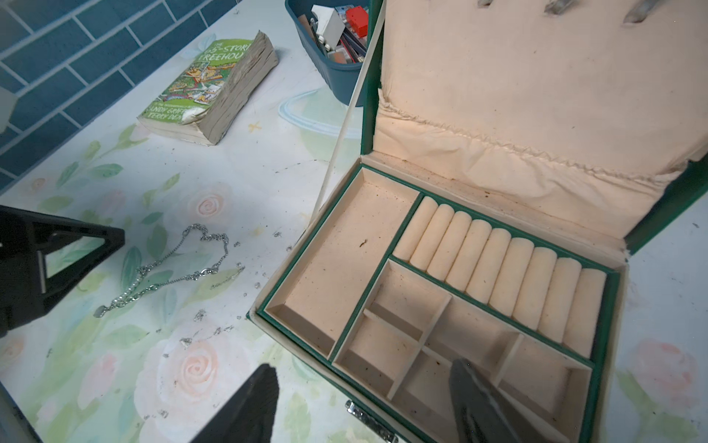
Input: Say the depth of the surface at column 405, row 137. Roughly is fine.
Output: 23 cm.
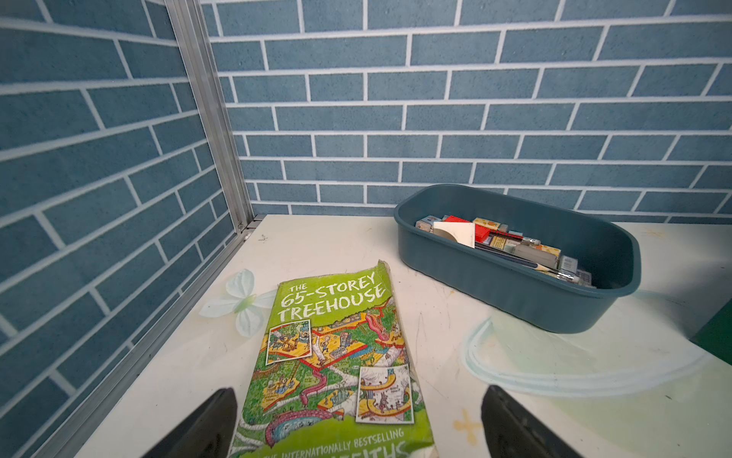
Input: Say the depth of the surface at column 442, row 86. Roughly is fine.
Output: 37 cm.
